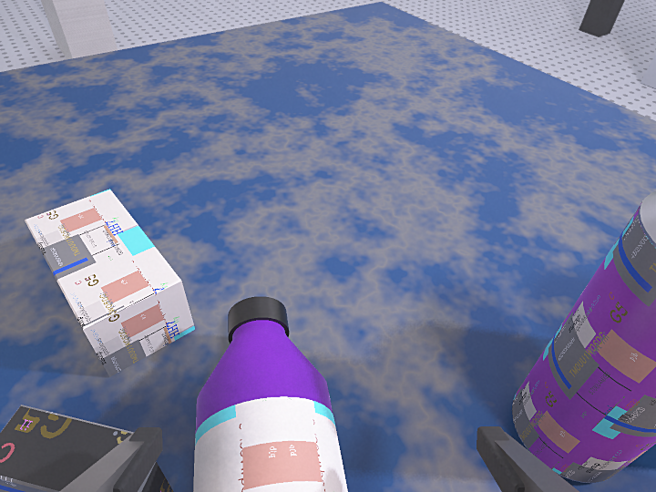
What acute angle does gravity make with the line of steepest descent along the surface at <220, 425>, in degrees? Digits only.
56

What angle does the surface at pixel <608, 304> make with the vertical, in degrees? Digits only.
0

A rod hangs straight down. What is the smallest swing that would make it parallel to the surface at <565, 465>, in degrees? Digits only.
0

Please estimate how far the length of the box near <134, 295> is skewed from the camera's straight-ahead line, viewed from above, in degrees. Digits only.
42

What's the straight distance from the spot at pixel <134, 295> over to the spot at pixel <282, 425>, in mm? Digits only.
105

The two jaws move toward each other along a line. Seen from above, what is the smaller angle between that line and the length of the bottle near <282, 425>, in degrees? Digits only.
81

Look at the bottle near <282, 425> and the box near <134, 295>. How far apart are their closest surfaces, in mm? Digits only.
27

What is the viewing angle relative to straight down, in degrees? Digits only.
46

